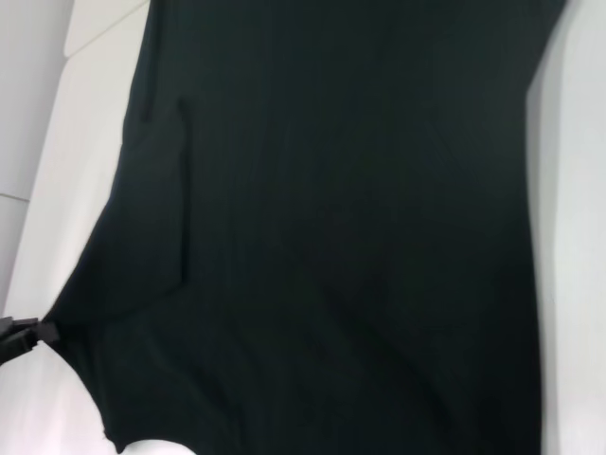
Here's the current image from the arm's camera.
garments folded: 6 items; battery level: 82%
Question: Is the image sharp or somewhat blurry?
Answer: The image is somewhat blurry, with little fine detail visible.

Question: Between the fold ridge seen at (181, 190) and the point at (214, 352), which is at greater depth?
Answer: the fold ridge seen at (181, 190)

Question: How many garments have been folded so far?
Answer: 6 items have been folded so far.

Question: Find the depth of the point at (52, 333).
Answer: approx. 55.3 centimetres

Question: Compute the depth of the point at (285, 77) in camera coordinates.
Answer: approx. 41.3 centimetres

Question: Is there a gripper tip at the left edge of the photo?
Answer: Yes, a dark gripper tip is visible at the left edge.

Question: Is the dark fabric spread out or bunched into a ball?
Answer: The dark fabric is mostly spread out, with a few folds.

